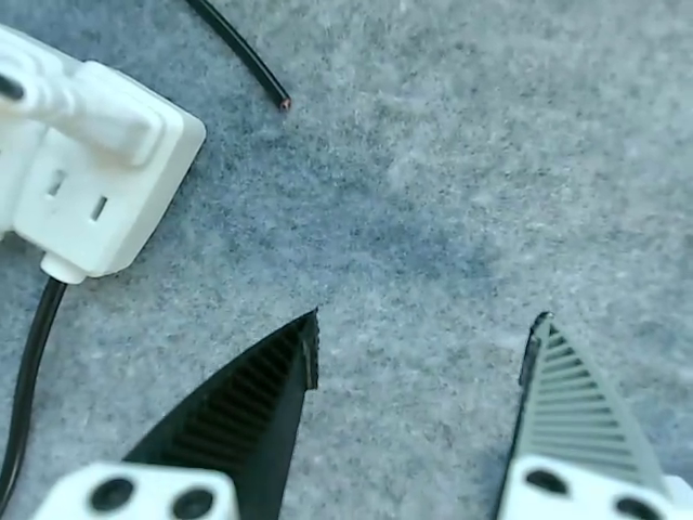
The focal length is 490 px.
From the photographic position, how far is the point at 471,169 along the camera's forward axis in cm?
16.9

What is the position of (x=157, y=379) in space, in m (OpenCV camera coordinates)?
(-0.068, 0.043, 0.179)

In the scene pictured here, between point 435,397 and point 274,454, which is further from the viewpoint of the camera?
point 435,397

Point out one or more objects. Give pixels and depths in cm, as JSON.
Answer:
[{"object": "white outlet block", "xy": [92, 184], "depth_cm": 16.6}, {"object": "plug seated", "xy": [78, 88], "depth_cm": 15.2}]

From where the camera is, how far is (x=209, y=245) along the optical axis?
17.6cm

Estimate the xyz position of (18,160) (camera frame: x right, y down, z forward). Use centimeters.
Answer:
(-11.0, -3.4, 16.5)

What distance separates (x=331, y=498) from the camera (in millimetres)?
173

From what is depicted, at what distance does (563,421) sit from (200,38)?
165 mm

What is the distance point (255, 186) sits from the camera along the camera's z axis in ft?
0.575

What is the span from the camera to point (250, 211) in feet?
0.575

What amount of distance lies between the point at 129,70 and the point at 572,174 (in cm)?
16.0

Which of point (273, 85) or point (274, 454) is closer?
point (274, 454)

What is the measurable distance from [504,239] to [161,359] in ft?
0.425

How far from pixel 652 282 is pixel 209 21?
179 millimetres

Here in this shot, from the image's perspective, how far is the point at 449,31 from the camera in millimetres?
167

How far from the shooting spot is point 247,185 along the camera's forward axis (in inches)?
6.90

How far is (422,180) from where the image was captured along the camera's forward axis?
0.558 ft
